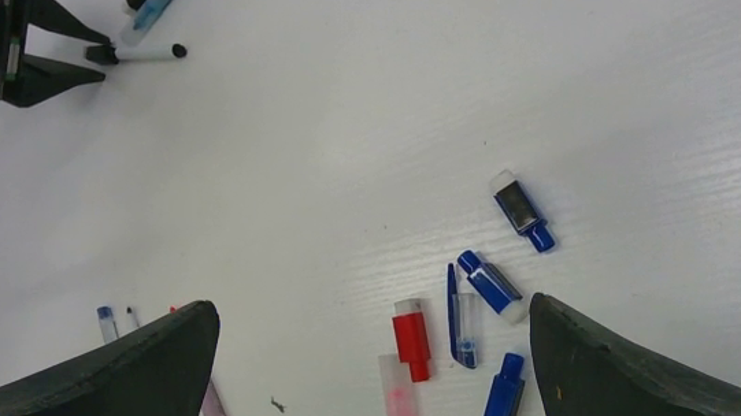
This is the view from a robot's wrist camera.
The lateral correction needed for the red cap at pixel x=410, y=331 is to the right.
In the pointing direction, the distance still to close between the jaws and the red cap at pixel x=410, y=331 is 55 mm.
